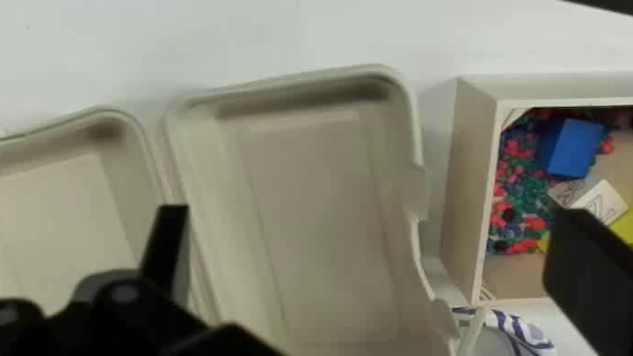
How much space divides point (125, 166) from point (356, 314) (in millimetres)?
175

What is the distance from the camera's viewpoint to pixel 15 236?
0.420 metres

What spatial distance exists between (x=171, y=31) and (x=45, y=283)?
0.191m

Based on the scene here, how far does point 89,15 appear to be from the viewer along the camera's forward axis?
389mm

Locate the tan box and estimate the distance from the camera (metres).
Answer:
(467, 196), 0.425 metres

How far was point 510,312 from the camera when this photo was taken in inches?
19.87

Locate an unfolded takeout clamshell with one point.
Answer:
[304,214]

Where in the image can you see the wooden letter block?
(599, 201)

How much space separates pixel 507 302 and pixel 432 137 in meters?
0.112

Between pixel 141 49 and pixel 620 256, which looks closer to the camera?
pixel 620 256

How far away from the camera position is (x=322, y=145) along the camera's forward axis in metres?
0.394

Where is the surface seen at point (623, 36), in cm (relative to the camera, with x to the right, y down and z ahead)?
(18.9, -8.8, 43.8)

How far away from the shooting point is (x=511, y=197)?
0.464 meters

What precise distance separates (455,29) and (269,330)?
8.94 inches

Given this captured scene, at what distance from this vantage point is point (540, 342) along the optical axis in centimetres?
47.2

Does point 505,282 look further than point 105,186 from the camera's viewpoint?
Yes

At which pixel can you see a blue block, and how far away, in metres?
[572, 145], 0.436 metres

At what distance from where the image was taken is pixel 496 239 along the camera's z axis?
18.73 inches

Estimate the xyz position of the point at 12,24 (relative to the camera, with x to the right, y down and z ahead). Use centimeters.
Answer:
(-18.4, -9.4, 38.4)

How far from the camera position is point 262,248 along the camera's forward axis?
1.399 ft

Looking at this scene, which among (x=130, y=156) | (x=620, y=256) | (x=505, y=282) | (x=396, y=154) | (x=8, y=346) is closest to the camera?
(x=8, y=346)
